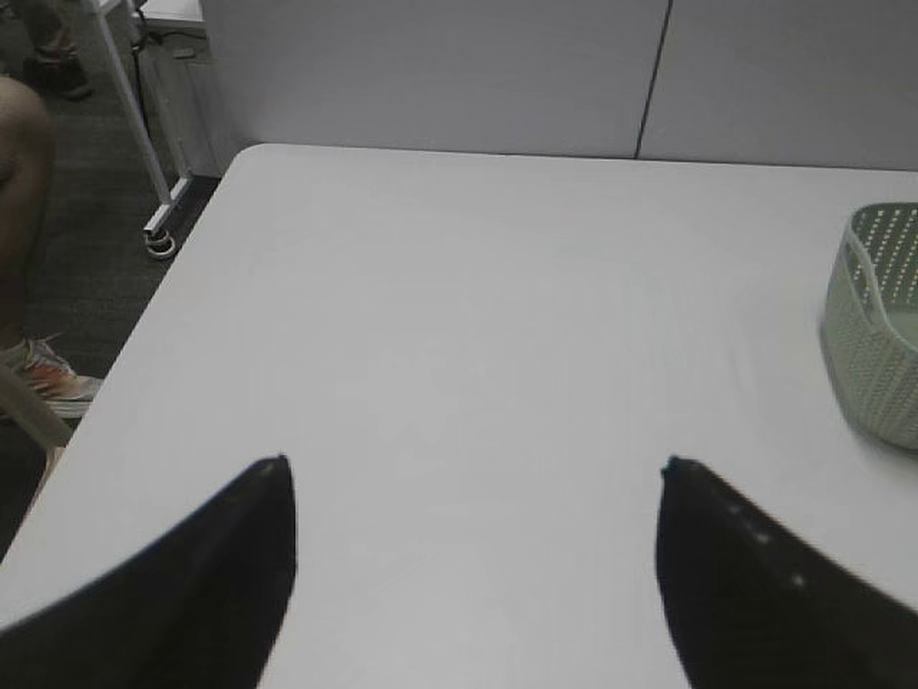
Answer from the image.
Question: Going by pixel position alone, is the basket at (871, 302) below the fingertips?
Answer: no

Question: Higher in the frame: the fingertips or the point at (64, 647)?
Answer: the fingertips

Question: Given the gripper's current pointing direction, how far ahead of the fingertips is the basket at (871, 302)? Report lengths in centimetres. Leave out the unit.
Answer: 32.6

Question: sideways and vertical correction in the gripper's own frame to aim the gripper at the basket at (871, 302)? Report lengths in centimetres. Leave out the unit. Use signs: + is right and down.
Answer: (25.4, 7.1)

